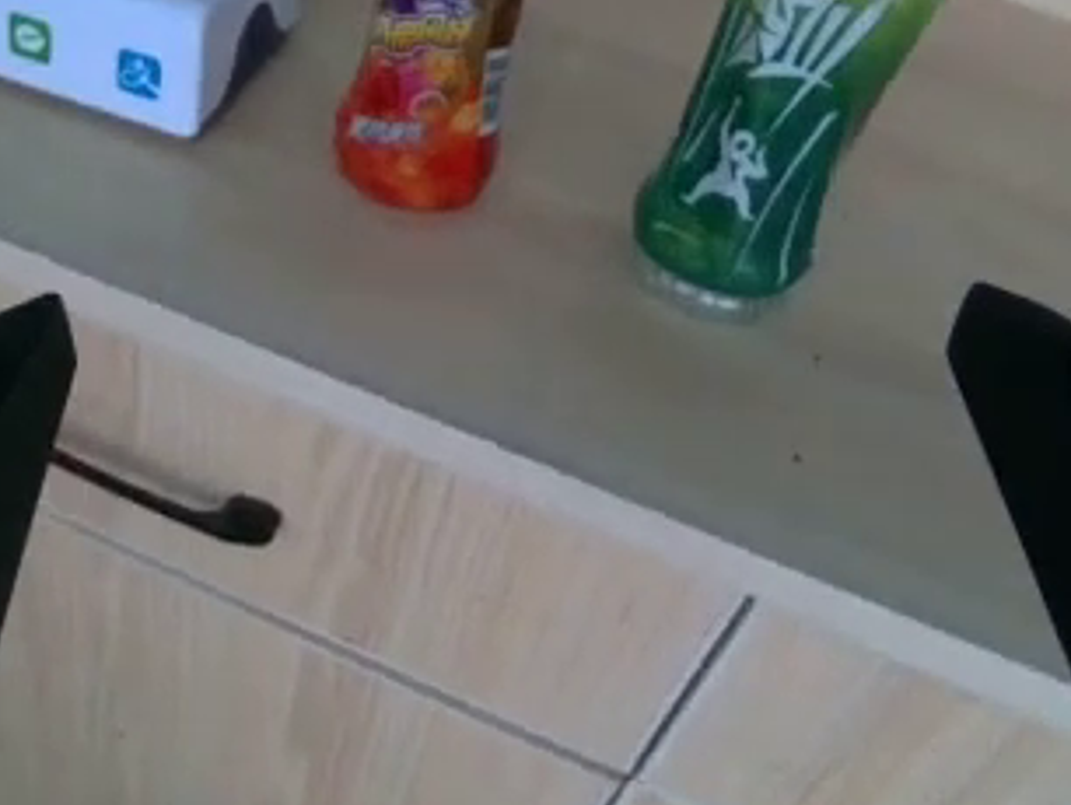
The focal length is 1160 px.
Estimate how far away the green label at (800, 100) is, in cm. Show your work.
Actual size ≈ 5.2 cm
Edge pixels: (710, 54), (860, 131)
Size in pixels = √((860 - 710)² + (131 - 54)²) = 169 px
Depth = focal length × actual size / size in pixels = 1160 × 5.2 / 169 = 35.7 cm
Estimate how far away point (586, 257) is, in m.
0.450
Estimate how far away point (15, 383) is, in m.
0.106
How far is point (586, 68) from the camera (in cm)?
54.3
